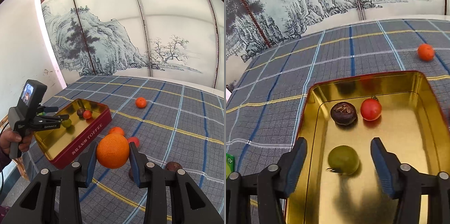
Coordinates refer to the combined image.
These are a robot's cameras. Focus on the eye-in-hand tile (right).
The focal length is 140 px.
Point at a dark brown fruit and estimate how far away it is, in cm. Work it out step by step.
Pixel: (344, 113)
Endpoints: (331, 117), (356, 111)
Size in the image = √((356 − 331)² + (117 − 111)²) = 26 px
True size ≈ 3.7 cm
Depth = focal length × true size ÷ size in the image = 140 × 3.7 ÷ 26 = 19.9 cm
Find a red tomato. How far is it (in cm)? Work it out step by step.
Pixel: (371, 109)
Endpoints: (371, 98), (371, 121)
Size in the image = 121 − 98 = 23 px
True size ≈ 3.2 cm
Depth = focal length × true size ÷ size in the image = 140 × 3.2 ÷ 23 = 19.5 cm
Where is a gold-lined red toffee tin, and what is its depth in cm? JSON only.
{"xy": [438, 109], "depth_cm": 13.8}
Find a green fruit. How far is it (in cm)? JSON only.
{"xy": [343, 160], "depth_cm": 14.5}
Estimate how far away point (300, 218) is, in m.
0.125
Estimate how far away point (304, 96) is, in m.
0.279
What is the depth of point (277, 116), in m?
0.266
